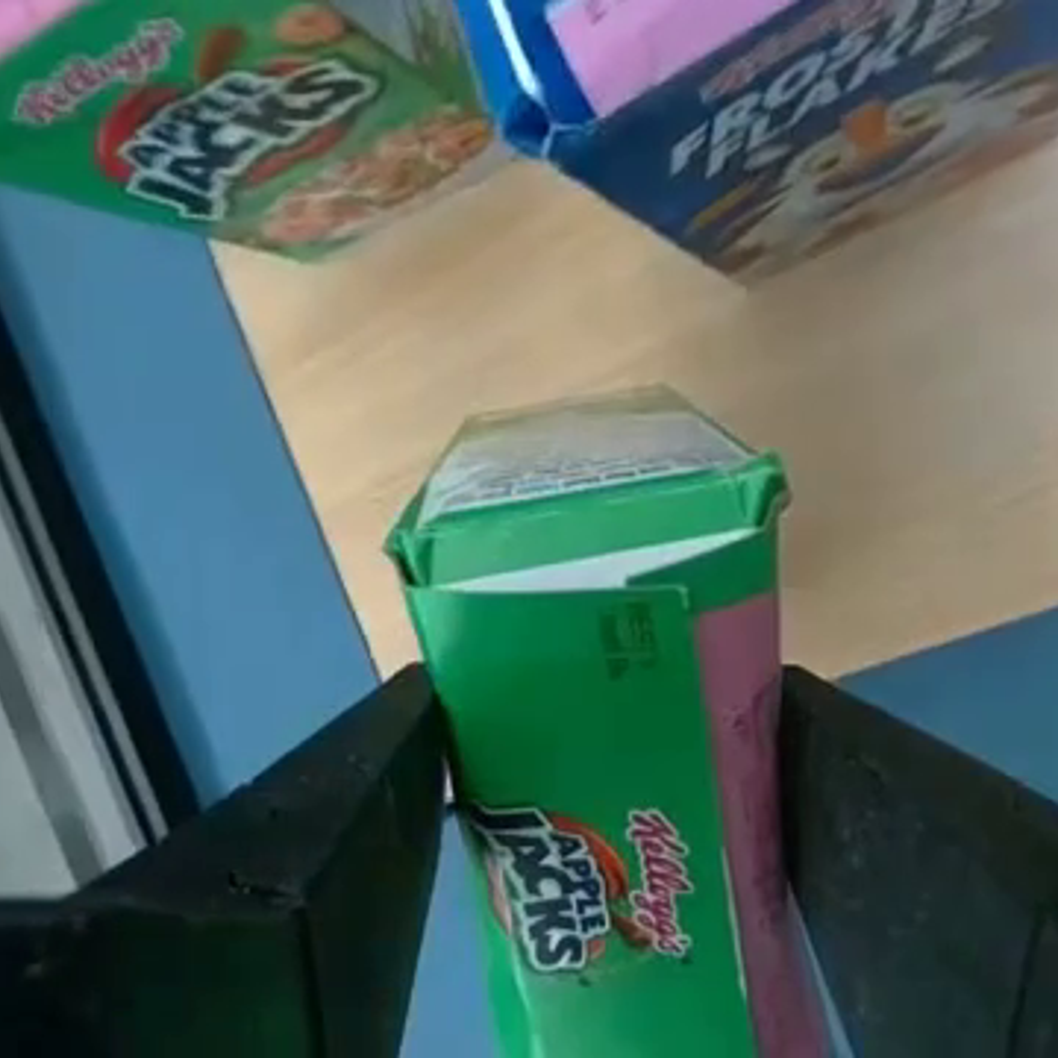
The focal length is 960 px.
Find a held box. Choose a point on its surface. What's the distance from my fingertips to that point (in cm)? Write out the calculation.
Where the fingertips would meet: pixel (608, 704), depth ≈ 11.0 cm
Held box: pixel (598, 677), depth ≈ 8.8 cm
Ahead = object depth - fingertip depth = 8.8 - 11.0 = -2.2 cm
Right of the fingertips ≈ -0.3 cm
Down from the fingertips ≈ -0.6 cm
Total distance = sqrt(ahead^2 + right^2 + down^2) = sqrt((-2.2)^2 + (-0.3)^2 + (-0.6)^2) = 2.3 cm
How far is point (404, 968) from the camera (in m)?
0.086
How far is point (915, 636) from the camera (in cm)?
22.1
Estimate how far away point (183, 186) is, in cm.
19.6
